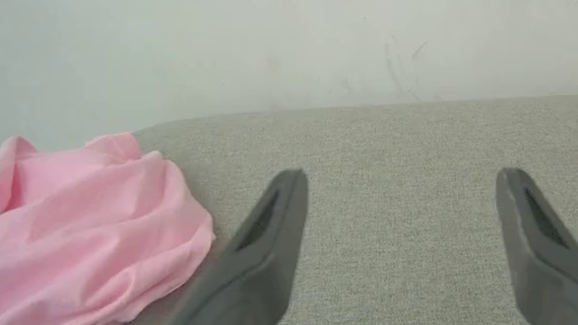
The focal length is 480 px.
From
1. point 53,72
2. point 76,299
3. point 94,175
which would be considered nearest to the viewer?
point 76,299

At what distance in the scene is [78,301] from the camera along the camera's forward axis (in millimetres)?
275

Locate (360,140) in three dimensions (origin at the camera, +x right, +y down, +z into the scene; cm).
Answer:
(6.0, -1.9, 41.0)

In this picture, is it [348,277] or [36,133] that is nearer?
[348,277]

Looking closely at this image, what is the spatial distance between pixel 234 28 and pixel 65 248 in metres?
0.379

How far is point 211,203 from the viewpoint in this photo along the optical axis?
0.385 meters

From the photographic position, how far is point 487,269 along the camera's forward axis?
262 mm

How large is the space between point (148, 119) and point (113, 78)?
0.220 feet

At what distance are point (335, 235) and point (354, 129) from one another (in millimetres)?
136

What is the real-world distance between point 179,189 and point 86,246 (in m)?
0.078

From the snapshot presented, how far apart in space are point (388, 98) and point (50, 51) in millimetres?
423

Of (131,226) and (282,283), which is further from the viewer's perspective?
(131,226)

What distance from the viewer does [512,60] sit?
1.791 ft

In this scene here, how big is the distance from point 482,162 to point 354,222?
10.9cm

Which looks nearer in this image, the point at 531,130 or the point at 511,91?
the point at 531,130

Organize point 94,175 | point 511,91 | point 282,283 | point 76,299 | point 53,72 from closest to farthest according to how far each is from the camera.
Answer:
point 282,283 → point 76,299 → point 94,175 → point 511,91 → point 53,72

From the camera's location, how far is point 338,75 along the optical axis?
2.015 feet

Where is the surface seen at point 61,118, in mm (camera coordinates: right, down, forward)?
(-299, -61, 751)

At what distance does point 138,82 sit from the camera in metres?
0.688

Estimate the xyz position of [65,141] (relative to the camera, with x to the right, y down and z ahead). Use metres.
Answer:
(-0.303, -0.031, 0.777)

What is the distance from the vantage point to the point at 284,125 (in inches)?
18.34

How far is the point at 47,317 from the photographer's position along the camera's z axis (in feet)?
0.925

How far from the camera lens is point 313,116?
1.536ft
